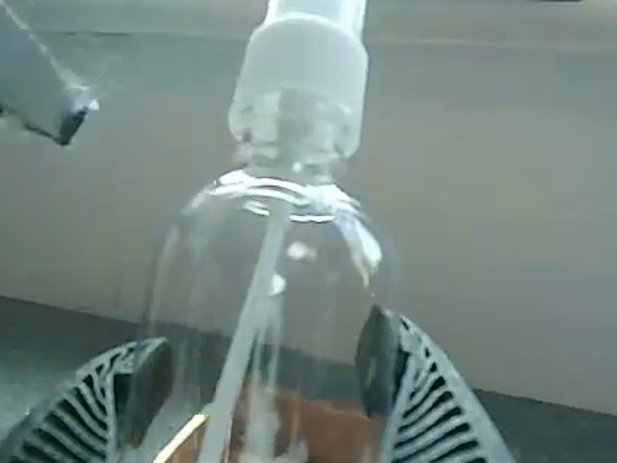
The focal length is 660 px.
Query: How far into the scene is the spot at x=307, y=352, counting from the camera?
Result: ~12.3 centimeters
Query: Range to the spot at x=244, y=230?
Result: ~12.6 centimeters
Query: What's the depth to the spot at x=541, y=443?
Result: ~42.7 centimeters
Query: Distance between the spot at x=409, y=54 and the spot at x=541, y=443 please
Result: ~26.3 centimeters
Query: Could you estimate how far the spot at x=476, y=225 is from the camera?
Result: ~45.6 centimeters
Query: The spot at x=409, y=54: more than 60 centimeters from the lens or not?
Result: no
